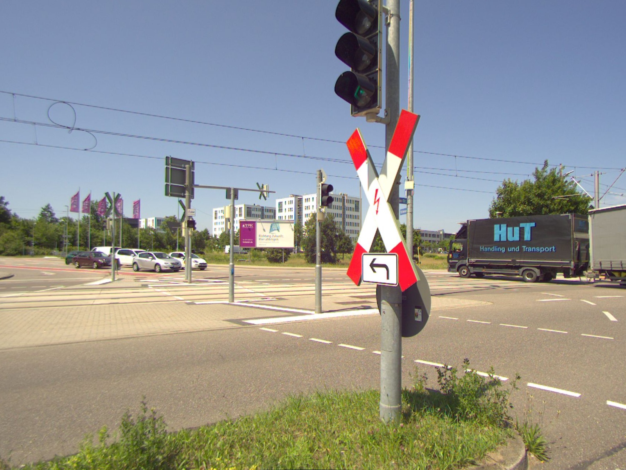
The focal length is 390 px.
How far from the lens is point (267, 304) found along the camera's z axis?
10.8 m

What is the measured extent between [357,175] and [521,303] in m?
9.37

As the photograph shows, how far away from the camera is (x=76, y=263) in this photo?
3409 cm

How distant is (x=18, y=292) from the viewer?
46.1 feet

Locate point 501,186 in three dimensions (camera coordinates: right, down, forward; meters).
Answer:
(19.15, -4.70, 39.21)

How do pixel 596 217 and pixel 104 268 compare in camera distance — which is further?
pixel 104 268

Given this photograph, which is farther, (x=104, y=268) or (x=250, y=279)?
(x=104, y=268)

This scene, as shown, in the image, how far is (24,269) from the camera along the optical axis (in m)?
29.8

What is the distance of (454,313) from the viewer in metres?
8.99

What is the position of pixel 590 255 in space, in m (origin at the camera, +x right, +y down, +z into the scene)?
(15.45, 1.12, 21.48)

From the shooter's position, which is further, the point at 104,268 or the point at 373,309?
the point at 104,268

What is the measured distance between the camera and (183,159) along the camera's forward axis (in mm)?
22057

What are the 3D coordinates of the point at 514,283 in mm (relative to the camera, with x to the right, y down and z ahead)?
(9936, 2312, 18991)

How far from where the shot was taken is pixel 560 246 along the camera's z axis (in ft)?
69.0

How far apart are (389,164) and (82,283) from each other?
59.7 feet

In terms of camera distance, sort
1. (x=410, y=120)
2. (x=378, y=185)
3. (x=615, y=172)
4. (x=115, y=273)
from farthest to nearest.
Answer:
(x=615, y=172) → (x=115, y=273) → (x=378, y=185) → (x=410, y=120)

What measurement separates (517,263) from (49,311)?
76.5ft

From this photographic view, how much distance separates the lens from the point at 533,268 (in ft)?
73.3

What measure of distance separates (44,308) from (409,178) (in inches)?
453

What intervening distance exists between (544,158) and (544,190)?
4.38 meters

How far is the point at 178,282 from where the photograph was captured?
18.2m

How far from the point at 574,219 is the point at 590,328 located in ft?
52.8

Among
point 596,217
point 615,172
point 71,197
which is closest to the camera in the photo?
point 596,217
